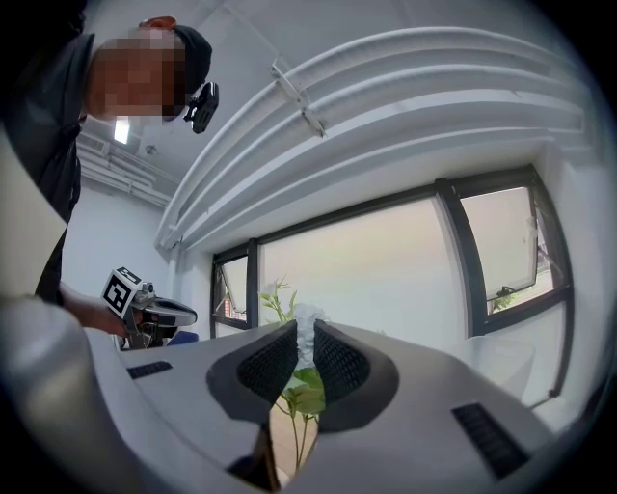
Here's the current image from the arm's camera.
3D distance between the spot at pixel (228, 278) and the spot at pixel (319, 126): 178.7 cm
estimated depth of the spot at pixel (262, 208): 102.9 cm
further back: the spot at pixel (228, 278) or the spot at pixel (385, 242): the spot at pixel (228, 278)
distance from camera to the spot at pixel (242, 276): 152.4 cm
